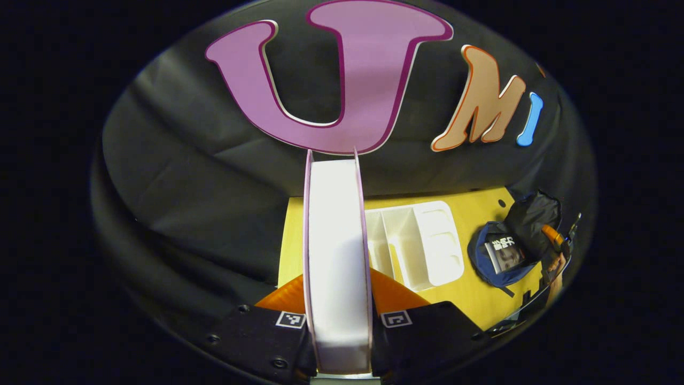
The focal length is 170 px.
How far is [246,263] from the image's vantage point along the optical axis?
555mm

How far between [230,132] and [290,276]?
462 mm

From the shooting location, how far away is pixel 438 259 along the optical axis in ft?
1.127

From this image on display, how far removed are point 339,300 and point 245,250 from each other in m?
0.602

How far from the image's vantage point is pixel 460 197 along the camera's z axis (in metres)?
0.621

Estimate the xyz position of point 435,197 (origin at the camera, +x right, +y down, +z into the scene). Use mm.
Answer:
(379, 4, 621)

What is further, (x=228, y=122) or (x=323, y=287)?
(x=228, y=122)

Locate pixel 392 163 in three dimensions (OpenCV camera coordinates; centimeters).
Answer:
(12.7, -9.3, 40.8)

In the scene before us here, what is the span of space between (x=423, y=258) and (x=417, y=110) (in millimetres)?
373

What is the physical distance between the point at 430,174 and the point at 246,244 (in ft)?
2.224

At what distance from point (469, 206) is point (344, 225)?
28.72 inches

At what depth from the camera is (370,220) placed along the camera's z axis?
42.4 centimetres

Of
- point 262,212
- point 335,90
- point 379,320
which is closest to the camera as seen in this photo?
point 379,320

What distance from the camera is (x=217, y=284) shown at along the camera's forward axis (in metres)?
0.402

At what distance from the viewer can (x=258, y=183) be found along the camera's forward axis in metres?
0.433

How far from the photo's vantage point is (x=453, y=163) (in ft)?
1.390

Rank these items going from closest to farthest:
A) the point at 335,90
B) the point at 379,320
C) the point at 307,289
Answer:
the point at 379,320 → the point at 307,289 → the point at 335,90

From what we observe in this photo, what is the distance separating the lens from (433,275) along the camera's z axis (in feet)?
1.052

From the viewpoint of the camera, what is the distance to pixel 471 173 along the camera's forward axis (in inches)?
18.88

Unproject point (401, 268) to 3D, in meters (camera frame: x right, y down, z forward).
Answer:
(0.191, 0.263, 0.484)

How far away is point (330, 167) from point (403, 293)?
11.6 centimetres

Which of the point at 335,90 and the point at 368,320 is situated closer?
the point at 368,320

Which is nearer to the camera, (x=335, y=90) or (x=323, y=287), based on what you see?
(x=323, y=287)
